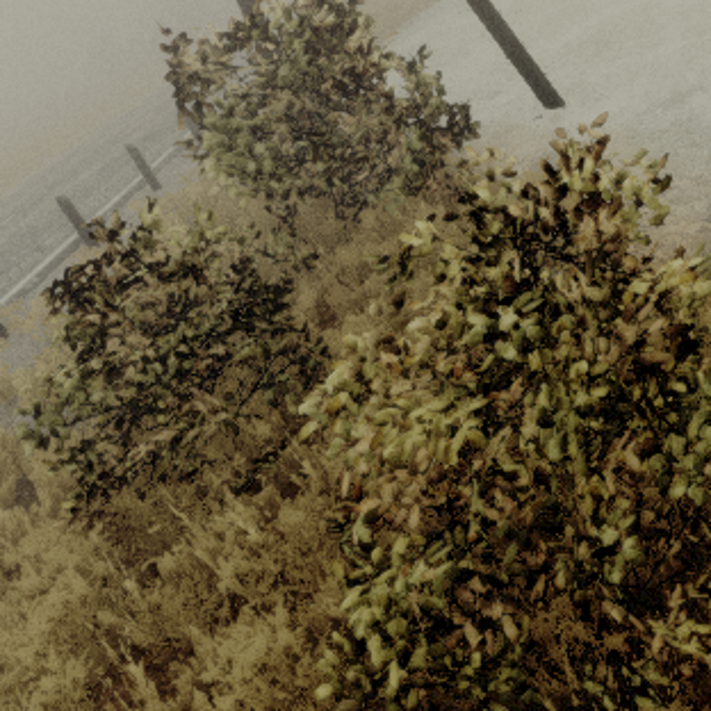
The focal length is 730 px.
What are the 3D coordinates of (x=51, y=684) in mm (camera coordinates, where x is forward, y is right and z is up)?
(4481, -1511, -1615)

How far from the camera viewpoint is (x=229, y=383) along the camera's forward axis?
20.6 ft

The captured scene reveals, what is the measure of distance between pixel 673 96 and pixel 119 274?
692cm

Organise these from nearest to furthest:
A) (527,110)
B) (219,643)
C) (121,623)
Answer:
(219,643) < (121,623) < (527,110)

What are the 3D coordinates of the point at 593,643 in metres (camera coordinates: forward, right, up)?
(3.28, 1.03, -1.19)

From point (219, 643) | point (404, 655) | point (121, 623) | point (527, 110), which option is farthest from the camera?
point (527, 110)

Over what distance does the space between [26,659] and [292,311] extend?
4.10 m

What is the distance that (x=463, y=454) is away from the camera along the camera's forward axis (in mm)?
3560

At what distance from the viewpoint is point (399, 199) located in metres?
7.49

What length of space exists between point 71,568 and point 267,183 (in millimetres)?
3584

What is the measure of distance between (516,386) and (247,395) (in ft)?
11.2

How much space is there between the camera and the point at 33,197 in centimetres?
1917

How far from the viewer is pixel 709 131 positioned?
7246 millimetres

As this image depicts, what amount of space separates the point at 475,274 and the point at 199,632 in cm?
279

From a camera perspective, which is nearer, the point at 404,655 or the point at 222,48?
the point at 404,655

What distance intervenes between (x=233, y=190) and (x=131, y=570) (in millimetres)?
3336

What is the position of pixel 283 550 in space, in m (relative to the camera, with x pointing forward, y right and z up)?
(4.48, -0.36, -1.03)

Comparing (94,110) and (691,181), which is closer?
(691,181)

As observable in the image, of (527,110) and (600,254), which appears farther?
(527,110)

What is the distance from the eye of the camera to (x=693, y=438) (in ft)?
8.16

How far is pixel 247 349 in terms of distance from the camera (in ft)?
17.4

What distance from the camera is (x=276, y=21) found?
664cm
